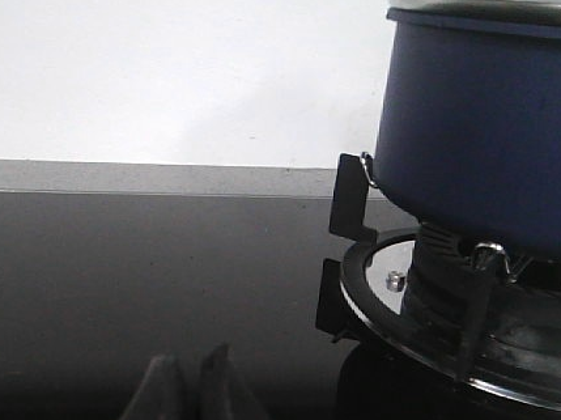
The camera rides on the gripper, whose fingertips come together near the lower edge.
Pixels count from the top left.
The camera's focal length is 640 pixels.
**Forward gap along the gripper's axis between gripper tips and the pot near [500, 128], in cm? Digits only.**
13.7

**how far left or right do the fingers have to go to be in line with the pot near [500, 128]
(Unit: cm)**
11.5 right

